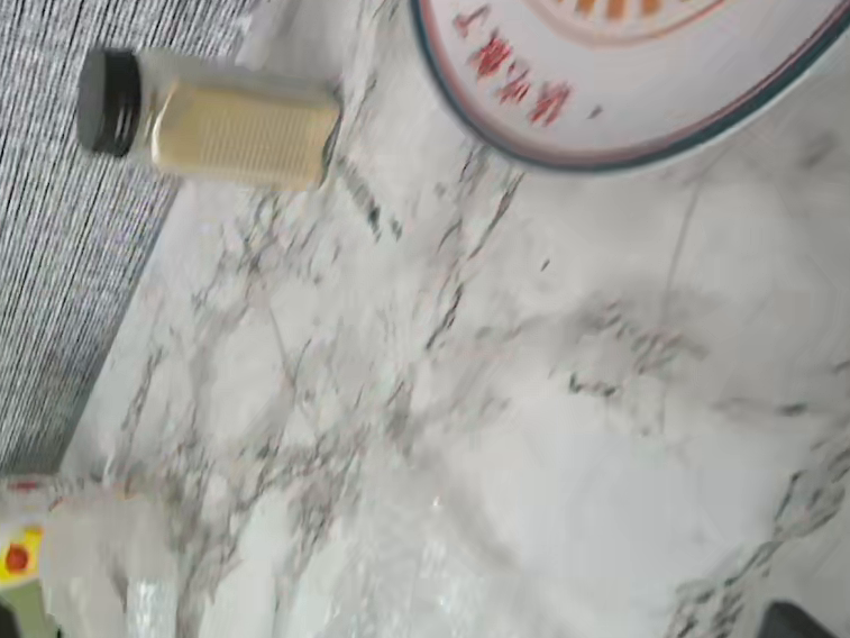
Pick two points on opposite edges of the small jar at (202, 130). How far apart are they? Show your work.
Actual size ≈ 4.5 cm
Edges: (193, 176), (216, 63)
Apparent size = √((216 − 193)² + (176 − 63)²) = 115 px
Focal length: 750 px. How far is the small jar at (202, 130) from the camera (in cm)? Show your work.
Distance from the camera = focal length × actual size / apparent size = 750 × 4.5 / 115 = 29.3 cm
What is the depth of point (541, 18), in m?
0.25
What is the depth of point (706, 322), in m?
0.20
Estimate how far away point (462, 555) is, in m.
0.27
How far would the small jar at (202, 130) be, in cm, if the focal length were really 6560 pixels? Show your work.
Distance from the camera = focal length × actual size / apparent size = 6560 × 4.5 / 115 = 256.7 cm
